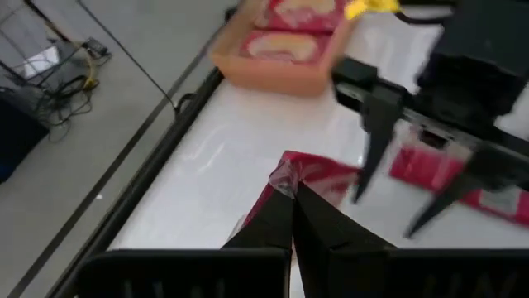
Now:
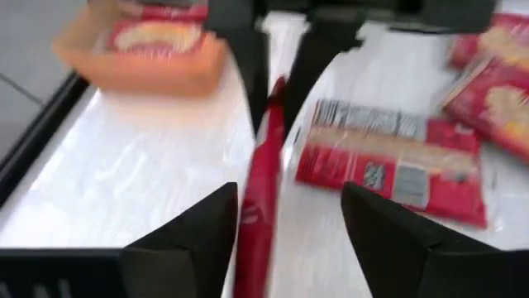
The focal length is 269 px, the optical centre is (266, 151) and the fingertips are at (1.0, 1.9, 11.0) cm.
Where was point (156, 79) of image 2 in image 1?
[280, 81]
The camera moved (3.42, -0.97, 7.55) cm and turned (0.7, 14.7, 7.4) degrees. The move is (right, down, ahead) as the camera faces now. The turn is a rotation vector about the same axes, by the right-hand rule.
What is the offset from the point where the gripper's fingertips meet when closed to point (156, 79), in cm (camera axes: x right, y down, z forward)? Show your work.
Same point in image 1: (280, 81)
Lens distortion: small
With the camera's turn undone = (280, 81) rotated by (-0.7, -14.7, -7.4) degrees = (201, 86)
Shift in x = 201 - 156 = 45 px
Pixels from centre = 201 - 266 = -65 px
Depth = (focal length * move right - pixels from centre * move ahead) / shift = (269 * 3.42 - (-65) * 7.55) / 45 = (919.98 - (-490.75)) / 45 = 1410.73 / 45 = 31.3 cm
Right of the camera: about -12.9 cm
Down from the camera: about -8.5 cm
Offset = (right, down, depth) - fingertips = (-12.9, -8.5, 31.3) - (1.0, 1.9, 11.0) = (-13.9, -10.4, 20.3) cm
Between the fingers? no
